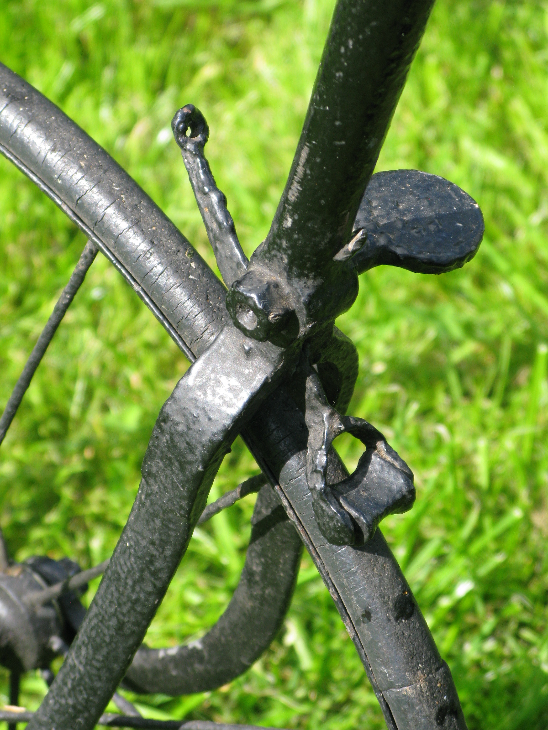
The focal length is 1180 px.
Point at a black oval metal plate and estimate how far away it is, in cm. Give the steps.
Location: (417, 222)
Opposite edges: (356, 217), (483, 230)
Size in pixels = sqrt((483 - 356)^2 + (230 - 217)^2) = 128 px
Real size ≈ 4.6 cm
Depth = focal length * real size / size in pixels = 1180 * 4.6 / 128 = 42.4 cm
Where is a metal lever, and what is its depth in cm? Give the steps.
Location: (209, 193)
Opposite edges: (182, 106), (235, 280)
Size in pixels = sqrt((235 - 182)^2 + (280 - 106)^2) = 182 px
Real size ≈ 6.3 cm
Depth = focal length * real size / size in pixels = 1180 * 6.3 / 182 = 40.8 cm
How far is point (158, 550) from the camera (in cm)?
42.3
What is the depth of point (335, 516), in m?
0.38
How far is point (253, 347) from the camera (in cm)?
39.8
